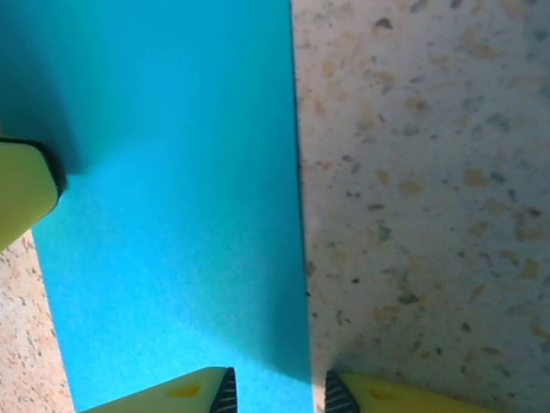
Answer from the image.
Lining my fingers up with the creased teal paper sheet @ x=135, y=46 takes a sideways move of 30 millimetres left.
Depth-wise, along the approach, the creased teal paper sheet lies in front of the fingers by 29 millimetres.
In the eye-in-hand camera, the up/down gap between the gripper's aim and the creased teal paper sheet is 62 millimetres up.
